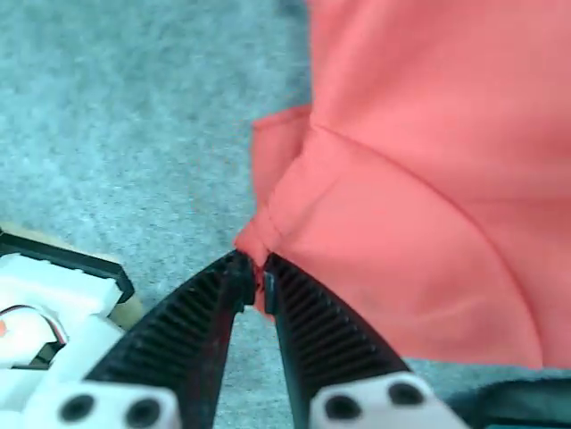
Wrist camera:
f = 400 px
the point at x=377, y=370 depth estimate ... 8.5 centimeters
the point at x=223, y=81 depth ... 13.8 centimeters
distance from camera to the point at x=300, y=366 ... 8.9 centimeters
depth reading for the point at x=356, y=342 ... 9.3 centimeters
